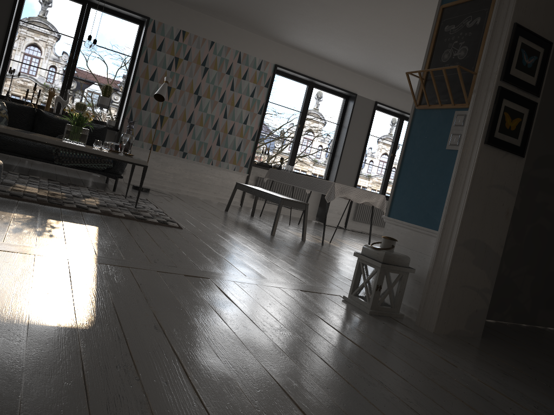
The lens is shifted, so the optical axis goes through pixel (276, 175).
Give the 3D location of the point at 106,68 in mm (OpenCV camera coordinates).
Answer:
(-12905, -8019, 36190)

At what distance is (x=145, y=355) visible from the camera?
1.59 metres

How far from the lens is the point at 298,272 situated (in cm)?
370

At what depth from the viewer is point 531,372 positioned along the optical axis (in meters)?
2.54

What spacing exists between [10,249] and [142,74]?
18.5ft

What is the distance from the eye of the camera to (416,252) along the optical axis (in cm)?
317

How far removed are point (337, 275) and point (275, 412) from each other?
103 inches

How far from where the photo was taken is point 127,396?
51.5 inches

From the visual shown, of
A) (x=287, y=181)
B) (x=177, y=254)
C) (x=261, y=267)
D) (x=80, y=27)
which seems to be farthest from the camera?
(x=80, y=27)

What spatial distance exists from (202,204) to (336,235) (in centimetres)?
217

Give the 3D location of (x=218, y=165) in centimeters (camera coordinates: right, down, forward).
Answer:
(-102, -16, 830)

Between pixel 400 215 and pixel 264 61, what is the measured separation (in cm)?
569

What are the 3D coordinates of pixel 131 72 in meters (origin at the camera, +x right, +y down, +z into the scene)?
(-2.35, -1.65, 7.72)

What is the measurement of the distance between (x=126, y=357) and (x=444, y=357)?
63.7 inches

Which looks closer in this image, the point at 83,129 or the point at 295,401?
the point at 295,401

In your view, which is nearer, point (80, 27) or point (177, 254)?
point (177, 254)

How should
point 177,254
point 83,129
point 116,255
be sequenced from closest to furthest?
point 116,255 < point 177,254 < point 83,129

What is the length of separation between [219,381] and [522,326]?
3.20m

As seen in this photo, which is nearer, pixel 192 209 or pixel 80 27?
pixel 192 209

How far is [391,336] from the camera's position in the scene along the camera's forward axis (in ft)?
8.40

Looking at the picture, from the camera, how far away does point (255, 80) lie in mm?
8437

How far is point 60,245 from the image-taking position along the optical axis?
2.73m

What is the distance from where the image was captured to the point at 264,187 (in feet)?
29.3
